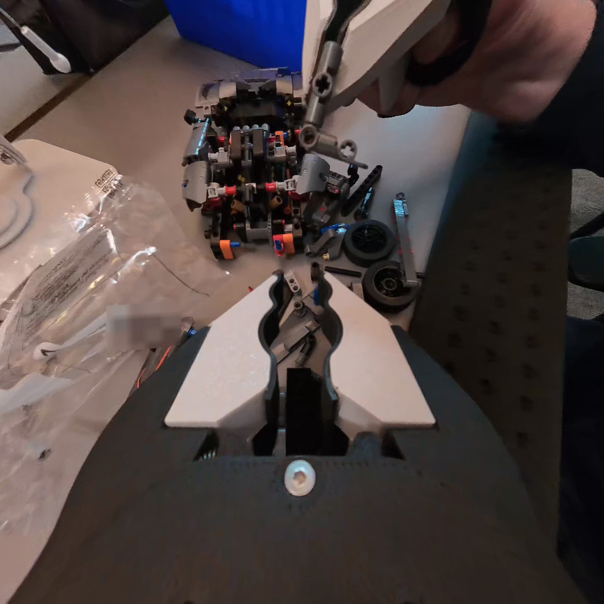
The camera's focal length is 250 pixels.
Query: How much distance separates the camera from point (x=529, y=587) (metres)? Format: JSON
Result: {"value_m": 0.04}
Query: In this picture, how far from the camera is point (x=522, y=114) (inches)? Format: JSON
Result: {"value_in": 8}
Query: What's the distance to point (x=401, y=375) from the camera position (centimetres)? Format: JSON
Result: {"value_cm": 8}
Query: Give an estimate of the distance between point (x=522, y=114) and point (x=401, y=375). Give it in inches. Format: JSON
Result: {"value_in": 10}
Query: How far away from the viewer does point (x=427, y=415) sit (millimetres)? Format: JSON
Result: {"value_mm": 64}
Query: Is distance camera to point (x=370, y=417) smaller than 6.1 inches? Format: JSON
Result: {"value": true}
